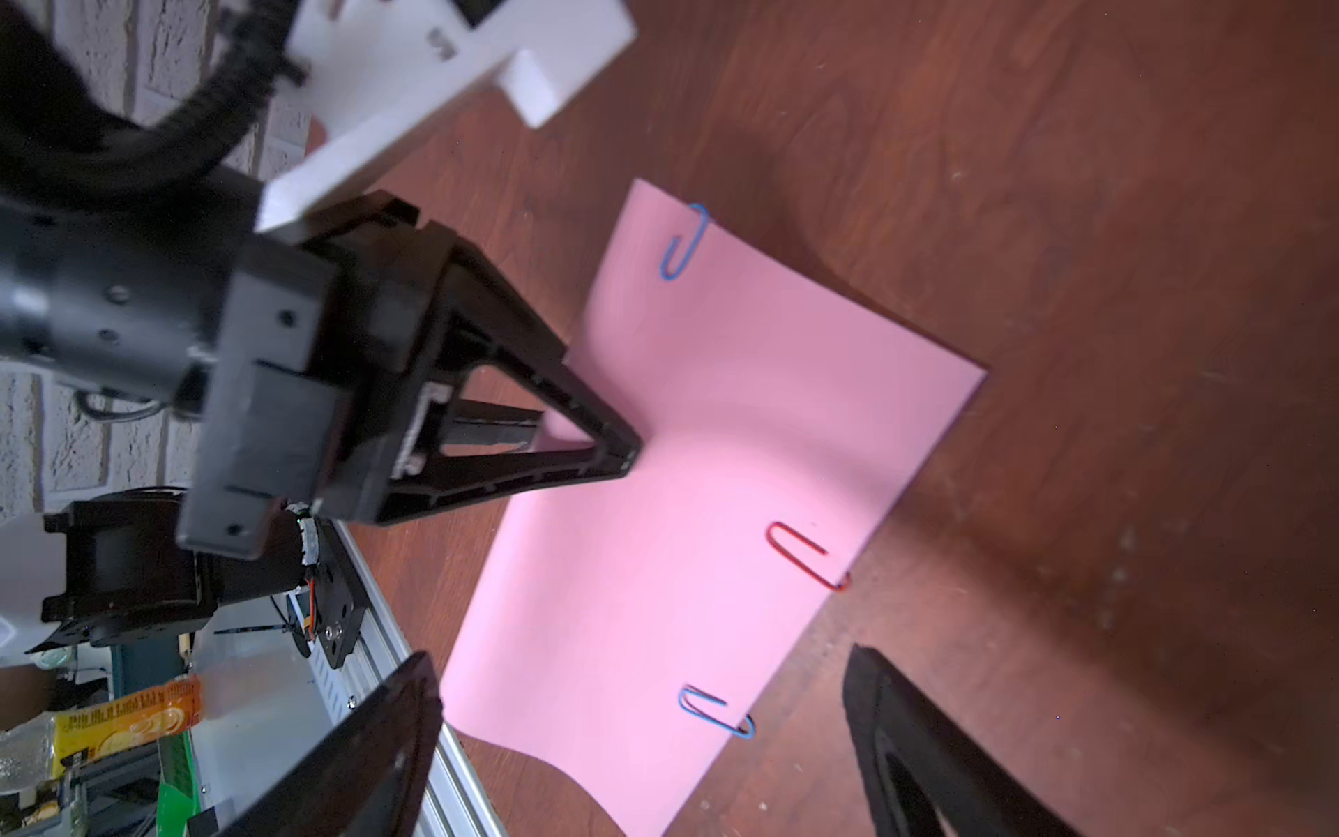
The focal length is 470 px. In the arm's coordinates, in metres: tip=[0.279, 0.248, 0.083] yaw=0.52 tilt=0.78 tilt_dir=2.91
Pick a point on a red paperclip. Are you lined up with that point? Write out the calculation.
Red paperclip: at (803, 556)
Spot straight below the gripper: (779, 584)
Offset right in the picture: about 0.008 m
Offset up in the picture: about 0.010 m
Picture right, in the arm's axes = (cos(yaw), sin(yaw)) = (cos(0.52), sin(0.52)) = (0.868, 0.497)
Picture up, in the arm's axes = (-sin(yaw), cos(yaw)) = (-0.497, 0.868)
Move = offset right * picture right + offset up * picture up = 0.008 * (0.868, 0.497) + 0.010 * (-0.497, 0.868) = (0.002, 0.013) m
New position = tip + move = (0.279, 0.248) + (0.002, 0.013) = (0.281, 0.261) m
Length of the move = sqrt(0.002^2 + 0.013^2) = 0.013 m
Lined up (within 0.02 m)? 0.013 < 0.02, so yes
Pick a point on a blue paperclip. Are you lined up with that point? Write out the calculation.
Blue paperclip: at (713, 713)
Spot straight below the gripper: (779, 584)
Offset right in the picture: about -0.025 m
Offset up in the picture: about -0.047 m
Picture right, in the arm's axes = (cos(yaw), sin(yaw)) = (cos(0.52), sin(0.52)) = (0.868, 0.497)
Picture up, in the arm's axes = (-sin(yaw), cos(yaw)) = (-0.497, 0.868)
Move = offset right * picture right + offset up * picture up = -0.025 * (0.868, 0.497) + (-0.047) * (-0.497, 0.868) = (0.002, -0.053) m
New position = tip + move = (0.279, 0.248) + (0.002, -0.053) = (0.281, 0.195) m
Length of the move = sqrt(0.002^2 + (-0.053)^2) = 0.053 m
Lined up (within 0.02 m)? 0.053 >= 0.02, so no
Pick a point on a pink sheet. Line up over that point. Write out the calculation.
Pink sheet: at (723, 434)
Spot straight below the gripper: (779, 584)
Offset right in the picture: about -0.018 m
Offset up in the picture: about 0.046 m
Picture right, in the arm's axes = (cos(yaw), sin(yaw)) = (cos(0.52), sin(0.52)) = (0.868, 0.497)
Picture up, in the arm's axes = (-sin(yaw), cos(yaw)) = (-0.497, 0.868)
Move = offset right * picture right + offset up * picture up = -0.018 * (0.868, 0.497) + 0.046 * (-0.497, 0.868) = (-0.038, 0.031) m
New position = tip + move = (0.279, 0.248) + (-0.038, 0.031) = (0.241, 0.279) m
Length of the move = sqrt((-0.038)^2 + 0.031^2) = 0.049 m
Lined up before moving (within 0.02 m)? 0.049 >= 0.02, so no
